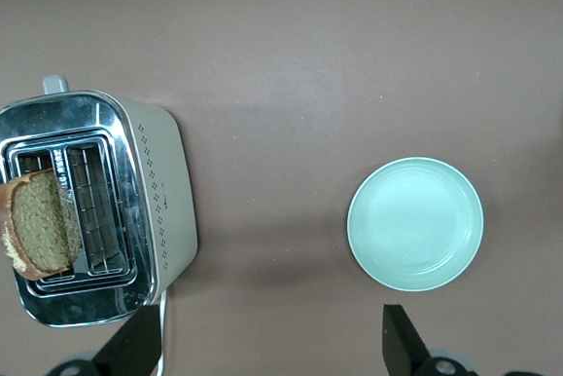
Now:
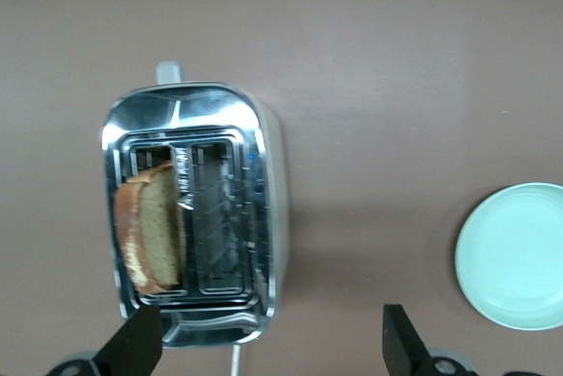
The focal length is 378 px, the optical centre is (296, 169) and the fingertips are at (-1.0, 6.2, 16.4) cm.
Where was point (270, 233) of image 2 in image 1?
[143, 217]
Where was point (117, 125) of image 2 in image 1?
out of view
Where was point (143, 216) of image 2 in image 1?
[21, 211]
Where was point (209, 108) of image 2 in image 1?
[78, 114]
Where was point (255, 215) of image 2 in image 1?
[128, 203]
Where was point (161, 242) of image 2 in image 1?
[46, 233]
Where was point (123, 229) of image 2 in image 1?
out of view
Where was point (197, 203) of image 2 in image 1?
[82, 197]
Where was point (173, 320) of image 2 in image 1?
[66, 302]
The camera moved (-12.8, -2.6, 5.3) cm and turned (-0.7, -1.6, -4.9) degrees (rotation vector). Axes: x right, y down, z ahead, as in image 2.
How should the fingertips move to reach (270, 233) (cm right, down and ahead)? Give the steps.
Match in image 1: (143, 217)
Lens distortion: small
With the camera's turn undone = (143, 217) rotated by (0.7, 1.6, 4.9) degrees = (152, 199)
Parallax in x = 152 - 270 = -118 px
Pixels from centre = 152 - 296 = -144 px
Depth = (focal length × move right - pixels from centre × move ahead) / parallax = (378 × (-12.8) - (-144) × 5.3) / (-118) = (-4838.4 - (-763.2)) / (-118) = -4075.2 / (-118) = 34.5 cm
Right of the camera = (x - centre x) × depth / focal length = (270 - 296) × 34.5 / 378 = -2.4 cm
Down from the camera = (y - centre y) × depth / focal length = (233 - 169) × 34.5 / 378 = 5.8 cm
Offset = (right, down, depth) - fingertips = (-2.4, 5.8, 34.5) - (-1.0, 6.2, 16.4) = (-1.4, -0.4, 18.1) cm
Between the fingers? no
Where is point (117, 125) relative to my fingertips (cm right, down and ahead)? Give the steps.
Match in image 1: out of view, so can't triangulate
Depth ≈ 33.5 cm
Right of the camera ≈ -16.0 cm
Down from the camera ≈ -4.0 cm
Offset = (right, down, depth) - fingertips = (-16.0, -4.0, 33.5) - (-1.0, 6.2, 16.4) = (-15.0, -10.2, 17.1) cm
Between the fingers? no
